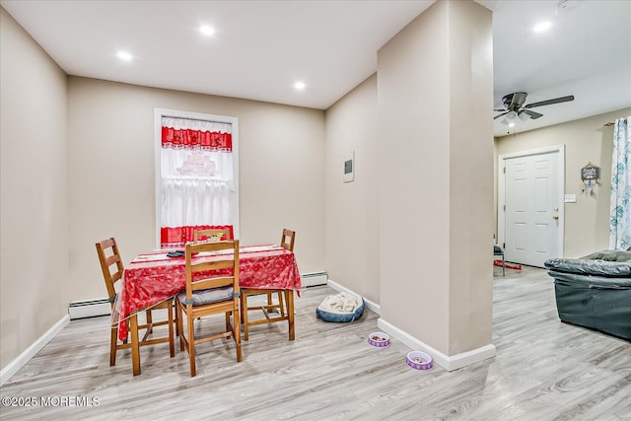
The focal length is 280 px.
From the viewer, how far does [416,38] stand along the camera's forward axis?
2.24 m

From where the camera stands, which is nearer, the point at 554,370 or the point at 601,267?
the point at 554,370

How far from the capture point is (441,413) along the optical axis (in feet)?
5.38

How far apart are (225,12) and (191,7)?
24cm

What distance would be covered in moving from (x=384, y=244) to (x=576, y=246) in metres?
4.41

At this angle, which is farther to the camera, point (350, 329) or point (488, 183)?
point (350, 329)

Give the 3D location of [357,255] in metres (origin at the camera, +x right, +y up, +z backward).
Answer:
(0.53, -0.57, -3.48)

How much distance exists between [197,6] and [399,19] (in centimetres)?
158

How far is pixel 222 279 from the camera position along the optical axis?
2107 millimetres

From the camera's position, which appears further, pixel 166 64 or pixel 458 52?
pixel 166 64

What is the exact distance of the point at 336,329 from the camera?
2.75 metres

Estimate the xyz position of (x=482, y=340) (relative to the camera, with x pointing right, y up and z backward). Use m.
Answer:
(1.32, -1.03, -2.18)

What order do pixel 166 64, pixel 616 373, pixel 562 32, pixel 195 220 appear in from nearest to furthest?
pixel 616 373 → pixel 562 32 → pixel 166 64 → pixel 195 220

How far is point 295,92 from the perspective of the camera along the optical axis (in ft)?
11.8

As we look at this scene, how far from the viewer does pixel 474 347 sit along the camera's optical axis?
2.15m

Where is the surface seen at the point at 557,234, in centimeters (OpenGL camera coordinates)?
(439, -43, -502)

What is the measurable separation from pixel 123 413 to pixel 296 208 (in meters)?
2.88

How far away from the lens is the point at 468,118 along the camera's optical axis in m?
2.06

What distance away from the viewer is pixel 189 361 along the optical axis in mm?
2100

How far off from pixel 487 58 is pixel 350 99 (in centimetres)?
173

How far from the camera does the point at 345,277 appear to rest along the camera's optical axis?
12.3 feet

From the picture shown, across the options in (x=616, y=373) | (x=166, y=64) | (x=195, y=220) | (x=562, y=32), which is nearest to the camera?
(x=616, y=373)

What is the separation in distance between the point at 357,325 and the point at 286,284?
0.90 m
